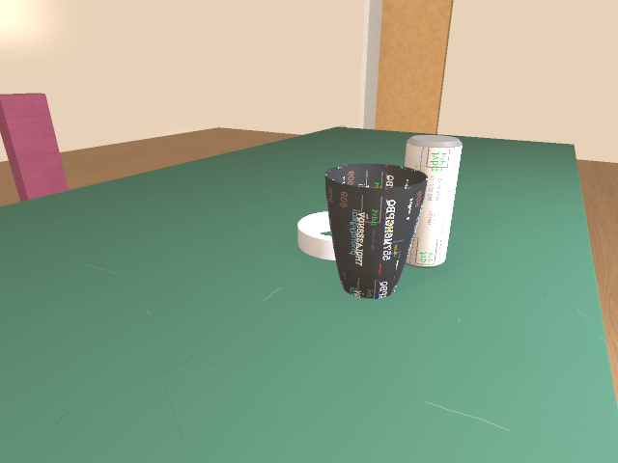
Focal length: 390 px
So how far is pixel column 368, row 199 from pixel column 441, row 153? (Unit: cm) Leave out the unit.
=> 10.8
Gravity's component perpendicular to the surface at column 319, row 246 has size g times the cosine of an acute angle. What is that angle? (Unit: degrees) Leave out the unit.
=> 90
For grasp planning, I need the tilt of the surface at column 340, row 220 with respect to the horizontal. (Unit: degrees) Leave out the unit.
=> 82
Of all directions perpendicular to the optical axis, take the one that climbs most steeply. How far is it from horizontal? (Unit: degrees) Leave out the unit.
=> 68
